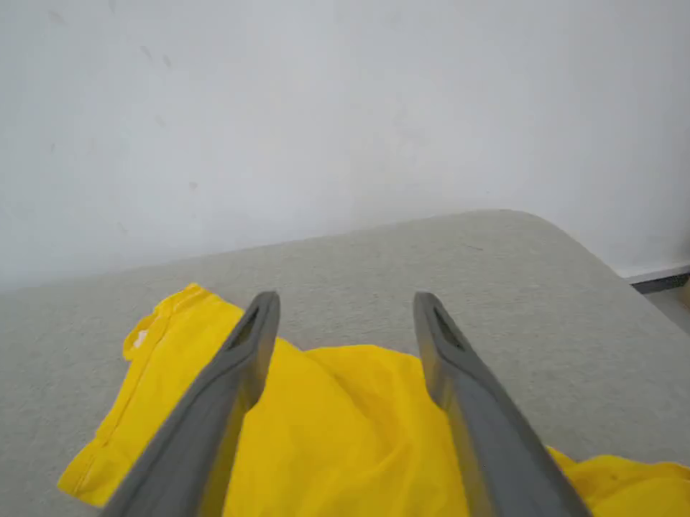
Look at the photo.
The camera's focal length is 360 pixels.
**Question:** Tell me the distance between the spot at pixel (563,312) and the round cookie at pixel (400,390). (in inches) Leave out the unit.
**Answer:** No round cookie in this image.

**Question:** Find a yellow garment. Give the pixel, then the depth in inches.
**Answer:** (336,431), 7.4 in

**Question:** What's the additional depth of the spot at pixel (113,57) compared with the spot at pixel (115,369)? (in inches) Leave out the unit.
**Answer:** 4.6

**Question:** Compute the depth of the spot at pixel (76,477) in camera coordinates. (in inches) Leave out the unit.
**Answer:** 7.9

